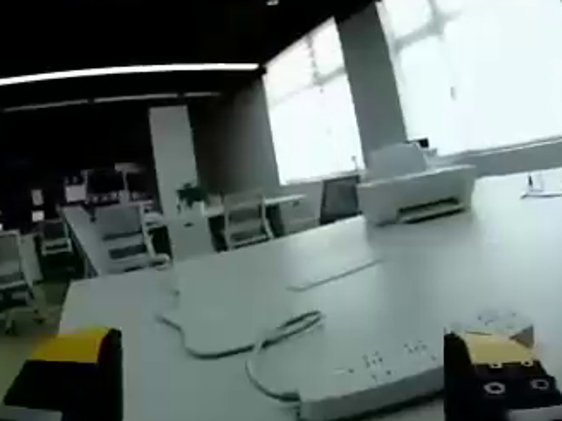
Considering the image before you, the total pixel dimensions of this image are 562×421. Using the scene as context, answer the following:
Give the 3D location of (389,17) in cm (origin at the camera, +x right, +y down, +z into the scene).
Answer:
(107.8, -184.5, 302.3)

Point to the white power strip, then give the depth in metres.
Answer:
[406,372], 0.278 metres

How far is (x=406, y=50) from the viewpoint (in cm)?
297.9

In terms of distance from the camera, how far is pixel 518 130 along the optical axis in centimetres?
230.8

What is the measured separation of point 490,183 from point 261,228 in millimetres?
2396

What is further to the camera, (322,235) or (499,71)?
(499,71)

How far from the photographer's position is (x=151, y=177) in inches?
228.48

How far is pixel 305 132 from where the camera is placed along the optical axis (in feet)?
14.798

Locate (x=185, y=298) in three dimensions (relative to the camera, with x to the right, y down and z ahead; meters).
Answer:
(-0.203, 0.194, 0.745)

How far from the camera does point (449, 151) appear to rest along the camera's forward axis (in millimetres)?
2895

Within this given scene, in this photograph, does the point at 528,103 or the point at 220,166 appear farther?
the point at 220,166

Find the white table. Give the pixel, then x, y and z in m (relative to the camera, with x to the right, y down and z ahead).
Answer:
(561, 272), at (0.429, 0.110, 0.425)

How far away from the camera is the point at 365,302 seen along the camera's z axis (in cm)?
57.3

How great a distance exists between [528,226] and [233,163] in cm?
542.0

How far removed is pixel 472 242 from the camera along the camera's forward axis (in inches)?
30.46

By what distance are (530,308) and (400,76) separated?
3187mm

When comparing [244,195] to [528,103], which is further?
[244,195]

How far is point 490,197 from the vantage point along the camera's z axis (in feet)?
4.500

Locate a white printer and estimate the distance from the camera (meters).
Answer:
[415,187], 1.243 meters

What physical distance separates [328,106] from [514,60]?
2.297 m
